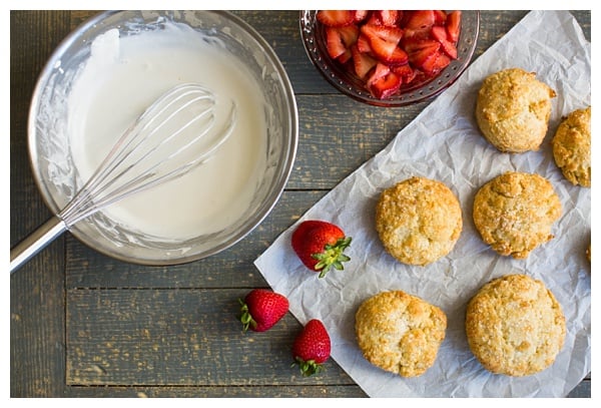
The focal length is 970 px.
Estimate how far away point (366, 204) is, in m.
0.771
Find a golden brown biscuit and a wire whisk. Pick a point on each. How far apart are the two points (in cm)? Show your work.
Golden brown biscuit: pixel (515, 326), depth ≈ 75.1 cm
Wire whisk: pixel (144, 157), depth ≈ 74.3 cm
Difference across the image ≈ 31.4 cm
Depth difference = 75.1 - 74.3 = 0.8 cm
Total distance = sqrt(difference across the image^2 + depth difference^2) = sqrt(31.4^2 + 0.8^2) = 31.4 cm
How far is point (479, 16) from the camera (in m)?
0.771
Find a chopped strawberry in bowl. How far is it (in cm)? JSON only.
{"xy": [391, 50], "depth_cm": 71.8}
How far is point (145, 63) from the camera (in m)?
0.753
